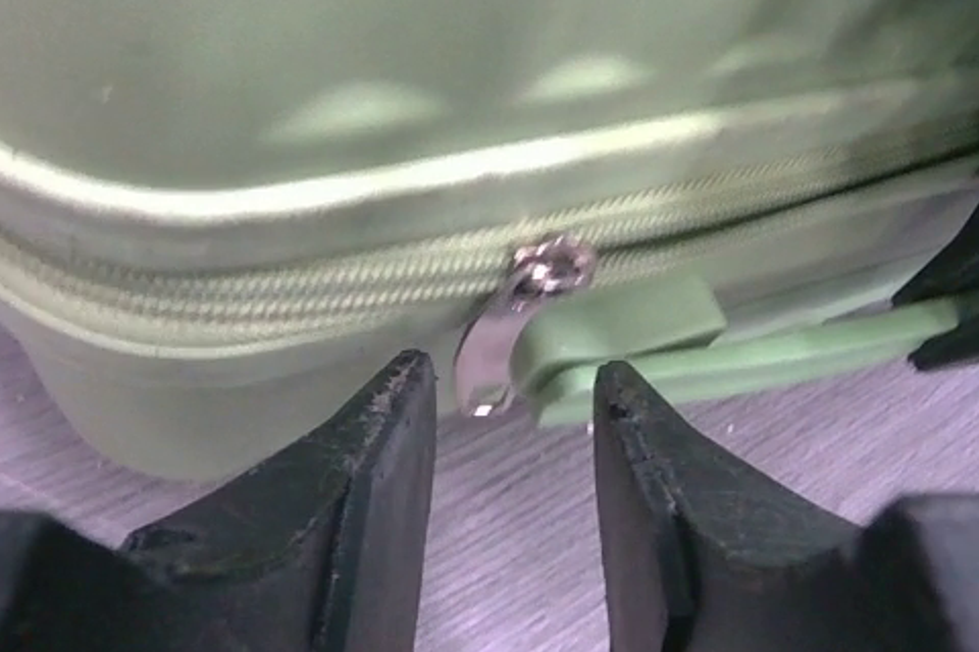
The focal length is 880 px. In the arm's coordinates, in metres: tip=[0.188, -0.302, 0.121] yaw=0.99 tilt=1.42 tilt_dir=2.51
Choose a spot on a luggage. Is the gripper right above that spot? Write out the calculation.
Luggage: pixel (349, 70)
Going straight down, the gripper lands at: (377, 533)
Gap right in the image ≈ -0.038 m
Gap up in the image ≈ 0.014 m
Image right, in the arm's axes = (cos(yaw), sin(yaw)) = (cos(0.99), sin(0.99)) = (0.549, 0.836)
Image up, in the arm's axes = (-sin(yaw), cos(yaw)) = (-0.836, 0.549)
Move = gap right * image right + gap up * image up = -0.038 * (0.549, 0.836) + 0.014 * (-0.836, 0.549) = (-0.033, -0.024) m
New position = tip + move = (0.188, -0.302) + (-0.033, -0.024) = (0.155, -0.326) m
Distance to move = sqrt((-0.033)^2 + (-0.024)^2) = 0.041 m
Lined up (within 0.02 m)? 0.041 >= 0.02, so no
